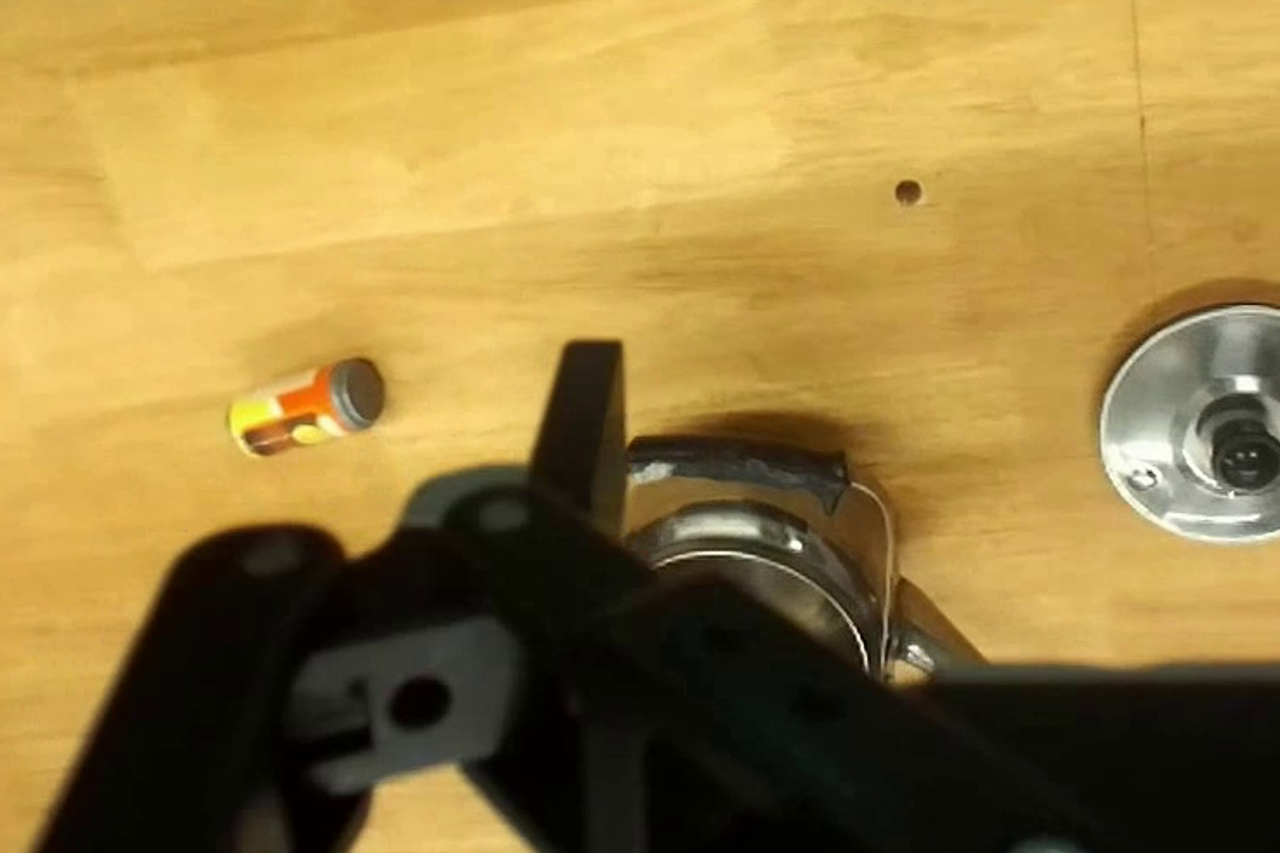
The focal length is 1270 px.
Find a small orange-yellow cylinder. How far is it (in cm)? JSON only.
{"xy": [307, 408], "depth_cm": 48.7}
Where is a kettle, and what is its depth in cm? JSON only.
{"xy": [713, 524], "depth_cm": 43.6}
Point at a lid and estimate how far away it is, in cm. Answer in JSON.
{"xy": [1204, 399], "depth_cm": 45.1}
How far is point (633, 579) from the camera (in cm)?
10.3
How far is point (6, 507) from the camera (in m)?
0.566
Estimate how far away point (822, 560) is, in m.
0.431
